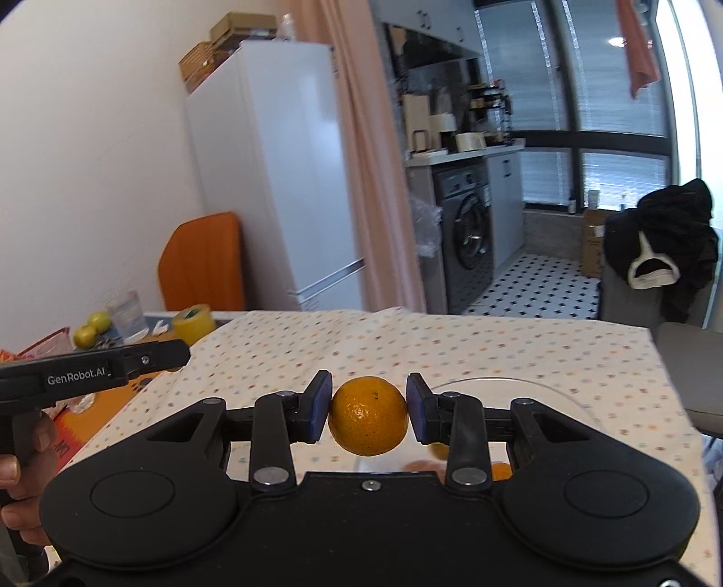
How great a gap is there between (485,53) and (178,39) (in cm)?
231.7

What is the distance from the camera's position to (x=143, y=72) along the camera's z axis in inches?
35.72

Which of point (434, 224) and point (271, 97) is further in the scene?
point (434, 224)

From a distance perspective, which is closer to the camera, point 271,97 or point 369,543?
point 369,543

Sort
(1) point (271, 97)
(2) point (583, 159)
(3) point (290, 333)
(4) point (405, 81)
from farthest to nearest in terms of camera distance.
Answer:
(2) point (583, 159) → (4) point (405, 81) → (1) point (271, 97) → (3) point (290, 333)

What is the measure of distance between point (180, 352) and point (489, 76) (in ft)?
9.783

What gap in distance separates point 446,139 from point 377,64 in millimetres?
870

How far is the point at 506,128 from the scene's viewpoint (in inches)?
88.67

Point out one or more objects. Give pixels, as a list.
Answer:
- clear glass plate (556, 398)

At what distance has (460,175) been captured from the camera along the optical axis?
166.2 centimetres

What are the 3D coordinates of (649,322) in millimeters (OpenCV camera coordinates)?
(925, 79, 836)

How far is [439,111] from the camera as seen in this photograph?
2.206m

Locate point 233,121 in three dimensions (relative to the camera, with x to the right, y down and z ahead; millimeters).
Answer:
(-450, -576, 923)

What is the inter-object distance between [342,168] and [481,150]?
105.6cm

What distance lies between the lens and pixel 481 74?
2225 mm

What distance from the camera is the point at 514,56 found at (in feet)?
6.606

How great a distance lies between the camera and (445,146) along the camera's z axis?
182.2cm

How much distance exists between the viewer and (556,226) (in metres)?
2.308
